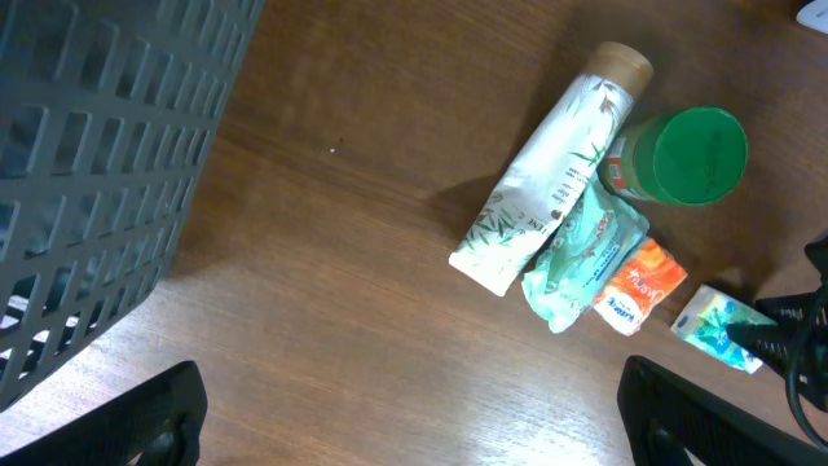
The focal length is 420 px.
[request] The gripper should point straight at the grey basket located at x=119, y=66. How far must it move in each in-plane direction? Give it in inches.
[reply] left 4.7 inches, up 2.3 inches
[request] Is the lid located at x=700, y=150 left or right of the robot hand?
[reply] right
[request] Under 20 inches from my fingertips to the blue-green packet located at x=602, y=232? Return a boolean.
[reply] true
